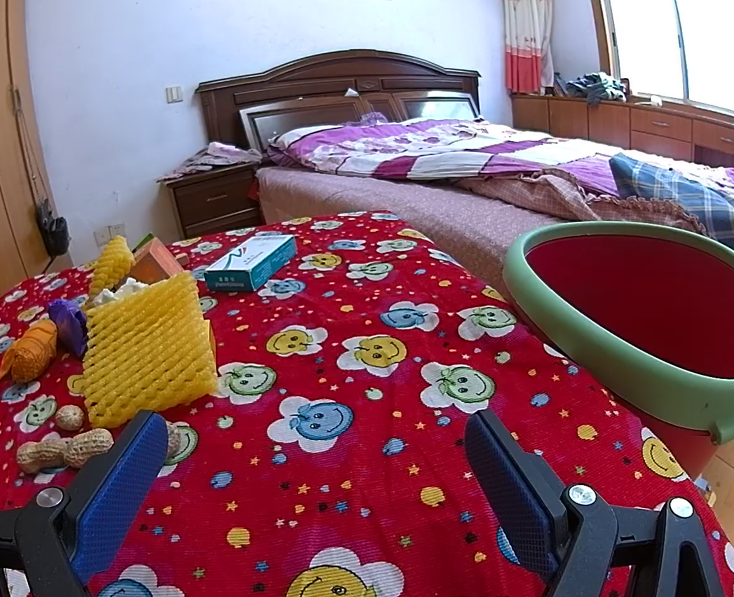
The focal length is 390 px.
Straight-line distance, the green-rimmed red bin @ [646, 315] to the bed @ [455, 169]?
Approximately 81 centimetres

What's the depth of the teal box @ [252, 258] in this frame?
Approximately 33 centimetres

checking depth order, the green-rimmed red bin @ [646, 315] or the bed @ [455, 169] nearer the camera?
The green-rimmed red bin

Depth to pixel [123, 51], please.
Approximately 145 centimetres

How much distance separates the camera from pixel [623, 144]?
Approximately 229 centimetres

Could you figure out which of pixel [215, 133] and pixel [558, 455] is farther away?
Pixel [215, 133]

